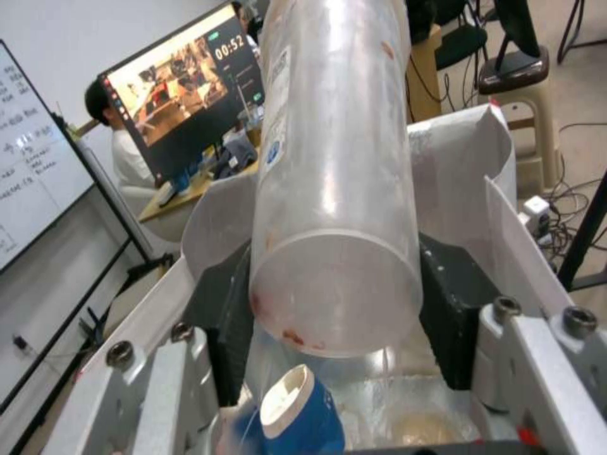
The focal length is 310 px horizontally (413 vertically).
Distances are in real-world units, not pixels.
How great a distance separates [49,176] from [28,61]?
662 millimetres

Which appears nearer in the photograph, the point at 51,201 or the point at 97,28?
the point at 51,201

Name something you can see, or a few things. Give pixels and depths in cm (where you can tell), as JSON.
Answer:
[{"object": "clear tall cup", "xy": [336, 189]}, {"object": "blue-and-white paper cup", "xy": [300, 414], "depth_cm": 25.5}]

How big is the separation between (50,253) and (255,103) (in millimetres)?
2009

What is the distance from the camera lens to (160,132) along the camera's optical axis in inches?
49.37

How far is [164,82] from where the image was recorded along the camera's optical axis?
1.220 meters

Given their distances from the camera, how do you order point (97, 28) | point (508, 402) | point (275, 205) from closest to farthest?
point (508, 402) → point (275, 205) → point (97, 28)

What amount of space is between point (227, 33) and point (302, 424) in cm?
131.6

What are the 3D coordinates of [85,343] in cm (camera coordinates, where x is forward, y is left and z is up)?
(244.2, 173.9, -68.1)

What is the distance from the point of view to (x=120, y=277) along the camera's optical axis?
9.389 feet

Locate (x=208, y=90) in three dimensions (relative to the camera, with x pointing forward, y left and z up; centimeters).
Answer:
(130.6, 39.9, 44.7)

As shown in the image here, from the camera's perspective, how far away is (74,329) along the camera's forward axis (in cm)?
237.2

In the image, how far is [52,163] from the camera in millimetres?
2257

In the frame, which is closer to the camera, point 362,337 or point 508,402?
point 508,402

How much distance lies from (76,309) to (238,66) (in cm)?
209.0

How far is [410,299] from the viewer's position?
0.096 metres

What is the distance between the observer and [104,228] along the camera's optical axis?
280.3 cm

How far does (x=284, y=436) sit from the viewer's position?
0.811 feet
